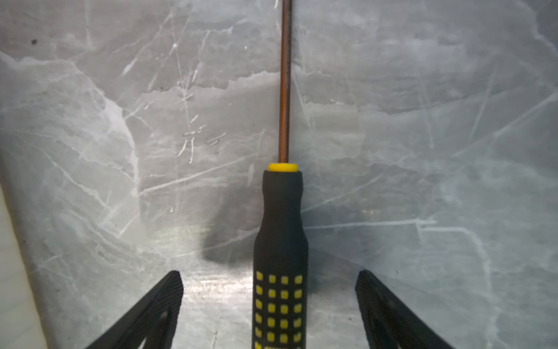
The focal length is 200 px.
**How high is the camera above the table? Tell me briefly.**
The lens's height over the table is 10.0 cm.

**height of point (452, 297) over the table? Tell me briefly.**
Point (452, 297) is 0.0 cm above the table.

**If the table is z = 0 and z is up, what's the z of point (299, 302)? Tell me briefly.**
Point (299, 302) is 2.3 cm above the table.

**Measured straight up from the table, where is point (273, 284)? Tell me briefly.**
Relative to the table, the height of point (273, 284) is 2.4 cm.

